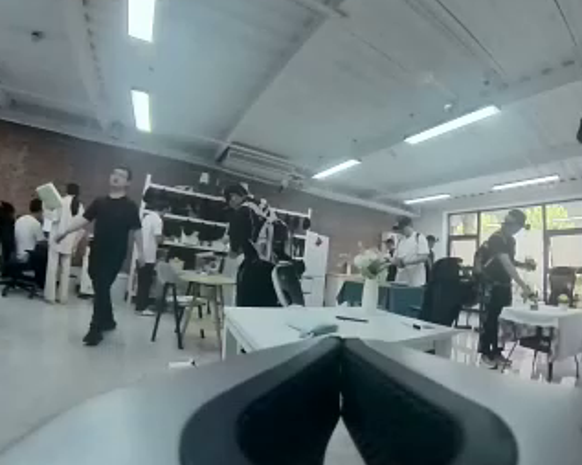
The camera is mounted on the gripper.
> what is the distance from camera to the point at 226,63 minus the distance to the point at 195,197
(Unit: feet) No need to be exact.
Depth difference is -6 ft.
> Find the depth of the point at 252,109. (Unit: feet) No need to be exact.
It's about 11 ft away.
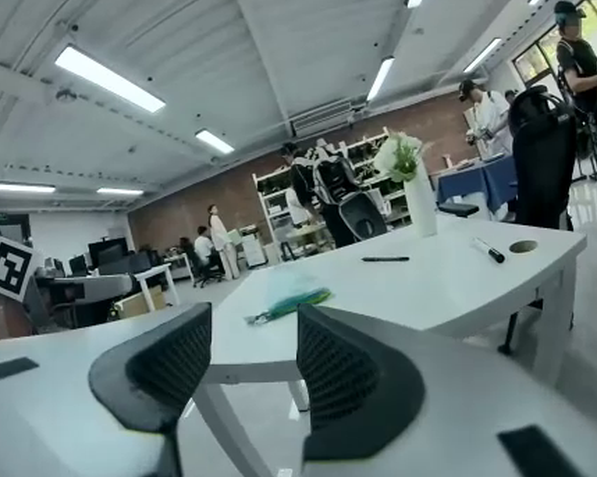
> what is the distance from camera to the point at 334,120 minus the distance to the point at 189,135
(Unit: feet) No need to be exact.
Depth difference is 4 ft.
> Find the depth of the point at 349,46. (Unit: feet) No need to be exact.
It's about 8 ft away.
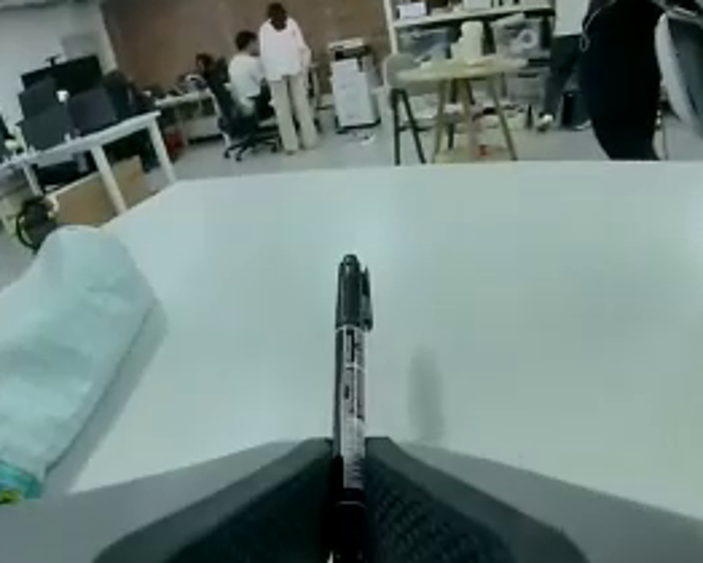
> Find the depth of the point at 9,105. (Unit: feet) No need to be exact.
It's about 13 ft away.
